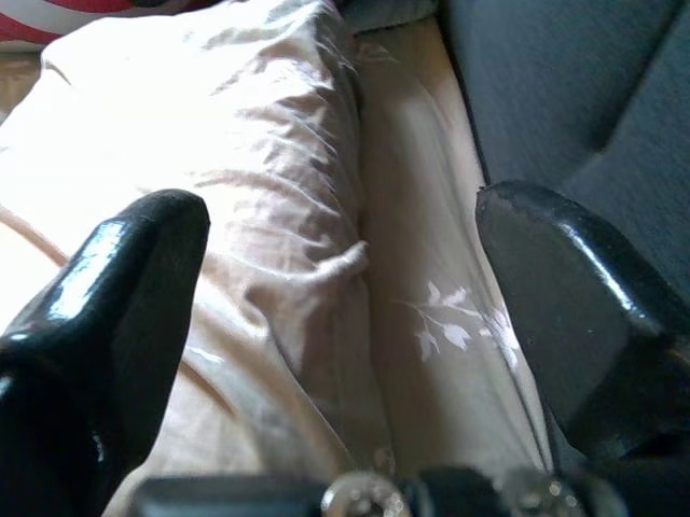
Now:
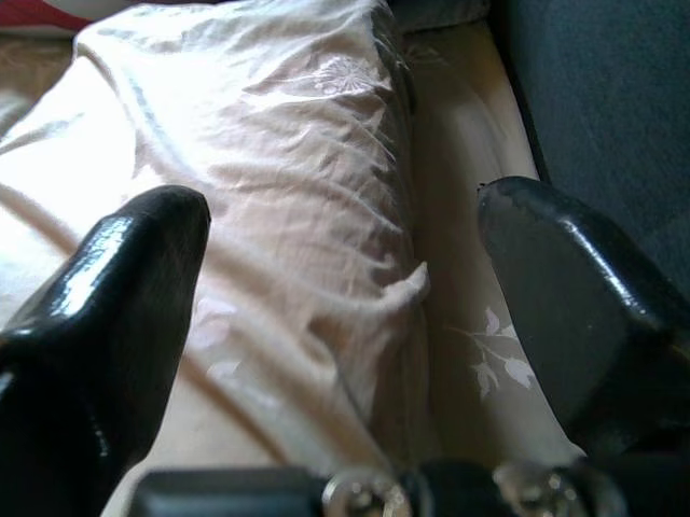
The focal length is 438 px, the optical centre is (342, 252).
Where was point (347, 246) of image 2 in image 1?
[286, 229]
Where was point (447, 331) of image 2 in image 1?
[394, 304]
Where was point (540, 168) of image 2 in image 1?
[480, 155]
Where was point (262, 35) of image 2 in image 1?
[216, 43]
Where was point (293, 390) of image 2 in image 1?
[232, 347]
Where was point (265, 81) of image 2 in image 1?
[218, 87]
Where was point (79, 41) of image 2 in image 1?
[46, 55]
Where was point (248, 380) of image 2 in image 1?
[196, 342]
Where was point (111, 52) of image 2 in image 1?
[77, 64]
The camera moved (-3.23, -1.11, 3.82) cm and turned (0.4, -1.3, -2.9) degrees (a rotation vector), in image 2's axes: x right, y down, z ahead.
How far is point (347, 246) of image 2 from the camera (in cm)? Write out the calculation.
Same point in image 1: (286, 229)
Lens distortion: small
Without the rotation = (286, 229) rotated by (-0.4, 1.3, 2.9) degrees = (297, 230)
Parallax in x = 297 - 347 = -50 px
Pixels from centre = 297 - 342 = -45 px
Depth = (focal length * move right - pixels from centre * move ahead) / parallax = (438 * (-3.23) - (-45) * 3.82) / (-50) = (-1414.74 - (-171.9)) / (-50) = -1242.84 / (-50) = 24.9 cm
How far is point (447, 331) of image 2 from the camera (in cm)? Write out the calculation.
Same point in image 1: (394, 304)
Lens distortion: small
Without the rotation = (394, 304) rotated by (-0.4, 1.3, 2.9) degrees = (401, 310)
Parallax in x = 401 - 447 = -46 px
Pixels from centre = 401 - 342 = 59 px
Depth = (focal length * move right - pixels from centre * move ahead) / parallax = (438 * (-3.23) - 59 * 3.82) / (-46) = (-1414.74 - 225.38) / (-46) = -1640.12 / (-46) = 35.7 cm
